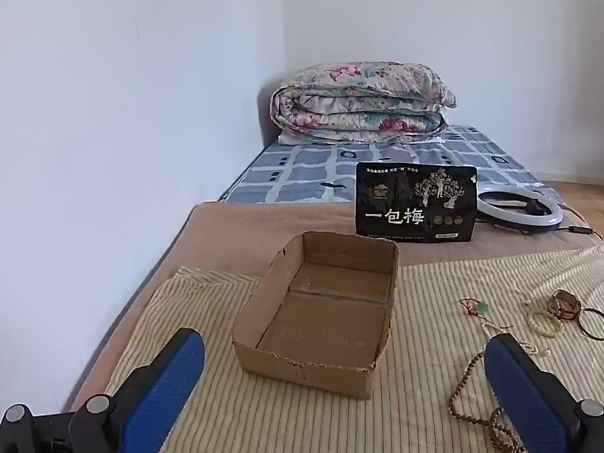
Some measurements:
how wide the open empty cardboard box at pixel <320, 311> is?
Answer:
About 19.0 cm.
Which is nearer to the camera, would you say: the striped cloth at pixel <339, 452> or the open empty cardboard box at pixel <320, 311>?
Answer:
The striped cloth.
